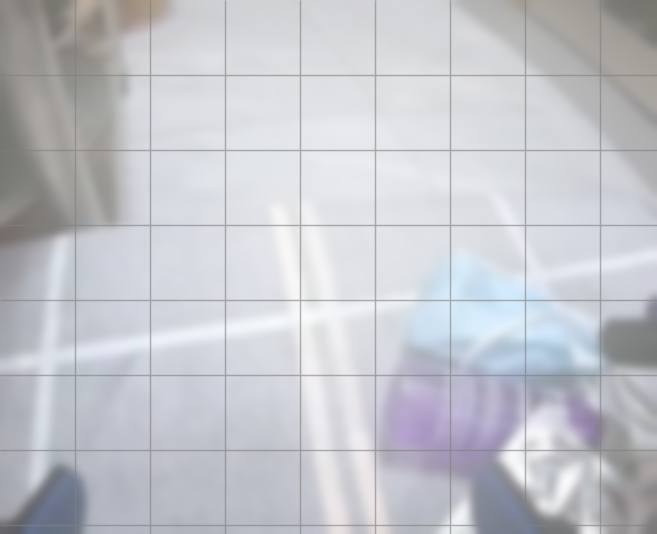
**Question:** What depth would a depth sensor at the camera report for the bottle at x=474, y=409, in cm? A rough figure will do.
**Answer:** 17 centimeters.

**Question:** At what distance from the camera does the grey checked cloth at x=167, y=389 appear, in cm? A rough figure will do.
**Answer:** 19 centimeters.

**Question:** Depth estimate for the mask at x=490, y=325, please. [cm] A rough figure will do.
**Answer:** 19 centimeters.

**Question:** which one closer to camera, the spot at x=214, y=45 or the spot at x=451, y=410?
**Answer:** The spot at x=451, y=410.

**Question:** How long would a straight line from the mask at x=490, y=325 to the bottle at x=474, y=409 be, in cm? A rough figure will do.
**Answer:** 4 centimeters.

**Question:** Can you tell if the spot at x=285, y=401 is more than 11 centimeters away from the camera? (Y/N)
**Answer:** Y.

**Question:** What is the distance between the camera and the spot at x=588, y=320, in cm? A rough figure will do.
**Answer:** 21 centimeters.

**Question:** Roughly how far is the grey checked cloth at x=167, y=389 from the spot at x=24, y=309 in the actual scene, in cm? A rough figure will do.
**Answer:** 9 centimeters.

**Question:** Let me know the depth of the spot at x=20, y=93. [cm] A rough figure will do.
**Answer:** 20 centimeters.

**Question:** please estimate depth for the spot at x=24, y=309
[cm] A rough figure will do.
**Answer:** 21 centimeters.

